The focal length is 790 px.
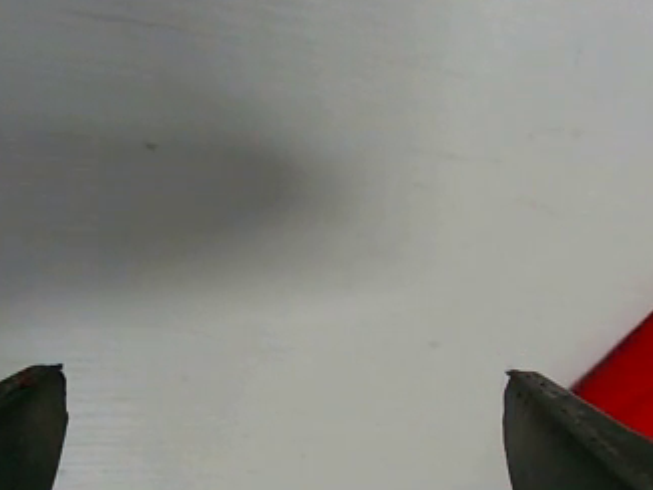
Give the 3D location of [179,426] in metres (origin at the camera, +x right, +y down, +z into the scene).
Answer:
(-0.048, 0.059, 0.253)

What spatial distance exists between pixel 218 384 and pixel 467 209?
9.3 cm

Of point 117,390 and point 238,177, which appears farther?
point 117,390

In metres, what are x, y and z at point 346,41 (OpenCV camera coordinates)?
(0.004, -0.044, 0.174)

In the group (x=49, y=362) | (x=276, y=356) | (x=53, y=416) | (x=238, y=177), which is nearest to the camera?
(x=53, y=416)

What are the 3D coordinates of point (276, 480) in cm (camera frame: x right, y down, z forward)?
(-1.9, 9.0, 29.5)

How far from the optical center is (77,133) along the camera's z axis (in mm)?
171

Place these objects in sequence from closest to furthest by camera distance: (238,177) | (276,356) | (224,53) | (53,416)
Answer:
(53,416) → (224,53) → (238,177) → (276,356)

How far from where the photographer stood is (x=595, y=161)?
22.4 cm

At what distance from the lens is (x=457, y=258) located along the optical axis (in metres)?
0.23

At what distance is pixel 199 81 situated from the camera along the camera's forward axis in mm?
171

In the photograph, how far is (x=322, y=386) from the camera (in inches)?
10.25

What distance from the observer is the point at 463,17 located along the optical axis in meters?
0.18

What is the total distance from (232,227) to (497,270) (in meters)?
0.09

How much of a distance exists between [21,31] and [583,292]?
0.633ft

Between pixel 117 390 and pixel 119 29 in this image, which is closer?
pixel 119 29

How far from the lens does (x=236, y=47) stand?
167 millimetres

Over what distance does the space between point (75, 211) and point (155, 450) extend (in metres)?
0.11

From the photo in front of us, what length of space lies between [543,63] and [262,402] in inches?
5.36

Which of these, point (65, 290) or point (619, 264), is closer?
point (65, 290)

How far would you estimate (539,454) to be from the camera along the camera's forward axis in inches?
4.91

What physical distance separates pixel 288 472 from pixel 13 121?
0.18m

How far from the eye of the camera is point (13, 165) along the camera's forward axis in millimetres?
171
